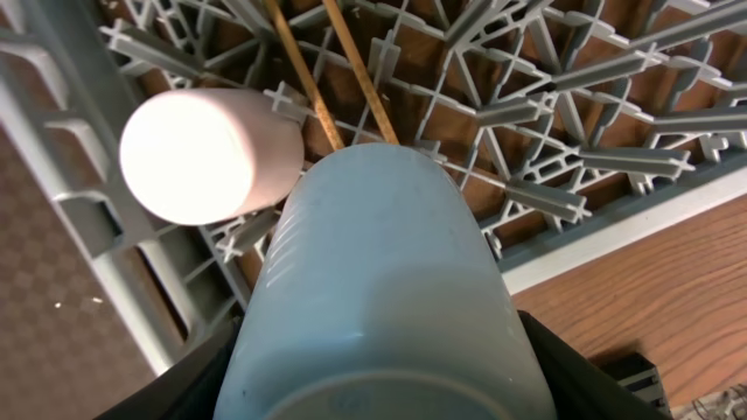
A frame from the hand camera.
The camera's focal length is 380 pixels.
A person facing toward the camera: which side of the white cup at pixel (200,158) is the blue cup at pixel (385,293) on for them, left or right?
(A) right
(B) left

B

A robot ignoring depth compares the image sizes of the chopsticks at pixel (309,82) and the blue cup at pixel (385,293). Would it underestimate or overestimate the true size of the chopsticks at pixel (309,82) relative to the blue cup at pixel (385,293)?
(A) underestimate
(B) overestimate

A

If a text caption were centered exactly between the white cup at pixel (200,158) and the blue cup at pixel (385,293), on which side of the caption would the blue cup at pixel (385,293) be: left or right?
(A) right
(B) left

A

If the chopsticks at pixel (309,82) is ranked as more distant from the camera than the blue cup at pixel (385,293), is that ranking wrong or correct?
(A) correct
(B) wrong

A

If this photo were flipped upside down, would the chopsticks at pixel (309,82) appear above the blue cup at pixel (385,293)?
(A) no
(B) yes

A

